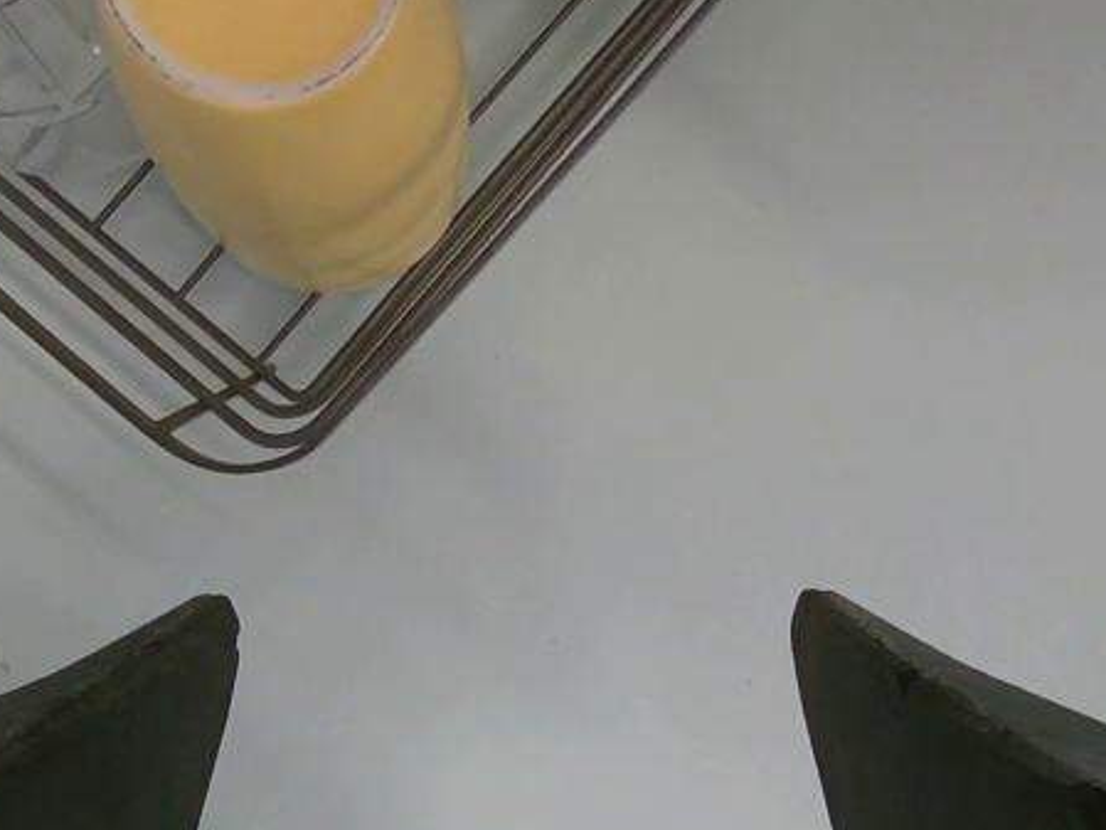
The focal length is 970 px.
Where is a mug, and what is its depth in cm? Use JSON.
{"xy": [289, 92], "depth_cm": 18.3}
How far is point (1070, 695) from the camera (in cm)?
33.2
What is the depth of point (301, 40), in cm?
18.1
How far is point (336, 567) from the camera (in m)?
0.311
